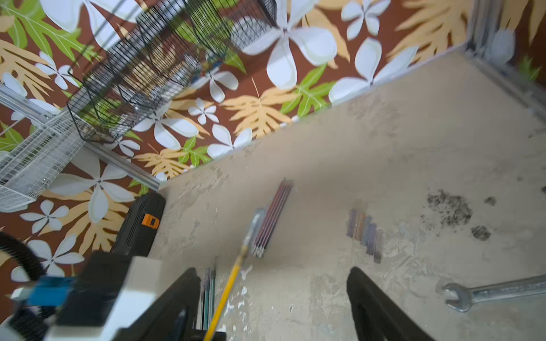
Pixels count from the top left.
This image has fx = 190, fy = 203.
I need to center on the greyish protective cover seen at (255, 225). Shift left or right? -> Left for the greyish protective cover seen at (255, 225).
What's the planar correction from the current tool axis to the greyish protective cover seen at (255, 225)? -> It's 4.4 cm to the left and 23.9 cm down in the gripper's frame.
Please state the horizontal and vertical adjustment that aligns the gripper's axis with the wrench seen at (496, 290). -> To center the wrench seen at (496, 290) on the tool axis, the gripper moves 26.8 cm to the right and 13.5 cm down.
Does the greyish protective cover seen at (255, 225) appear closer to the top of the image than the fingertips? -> Yes.
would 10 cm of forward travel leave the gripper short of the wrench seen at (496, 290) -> no
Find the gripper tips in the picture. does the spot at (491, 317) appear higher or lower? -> The spot at (491, 317) is lower in the picture.
